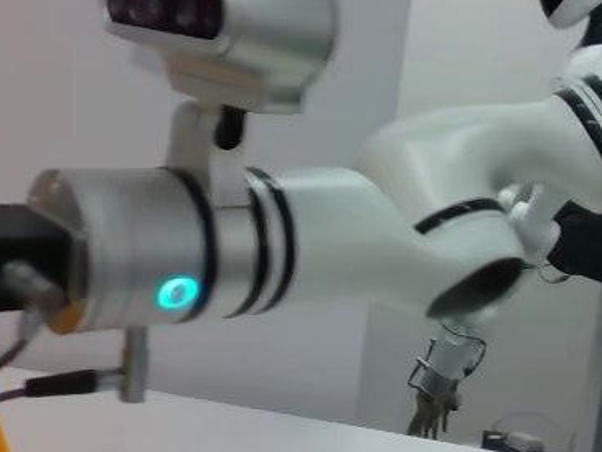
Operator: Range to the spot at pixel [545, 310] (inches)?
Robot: 104.9
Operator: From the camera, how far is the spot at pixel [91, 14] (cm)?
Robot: 80.3
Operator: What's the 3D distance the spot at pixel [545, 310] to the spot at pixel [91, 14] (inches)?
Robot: 81.5
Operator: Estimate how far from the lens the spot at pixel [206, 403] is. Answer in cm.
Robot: 78.6
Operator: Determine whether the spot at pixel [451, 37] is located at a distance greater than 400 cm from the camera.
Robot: No
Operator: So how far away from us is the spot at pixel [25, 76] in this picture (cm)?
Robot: 81.4
